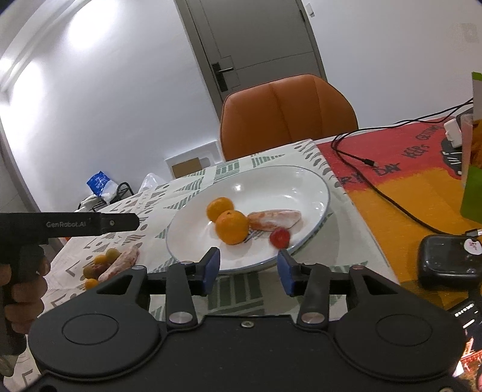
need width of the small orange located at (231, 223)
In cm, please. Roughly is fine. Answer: about 4 centimeters
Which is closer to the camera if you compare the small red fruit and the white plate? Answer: the small red fruit
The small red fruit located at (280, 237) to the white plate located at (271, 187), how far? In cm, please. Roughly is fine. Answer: about 11 centimeters
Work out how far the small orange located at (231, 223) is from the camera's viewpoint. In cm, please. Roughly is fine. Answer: about 26 centimeters
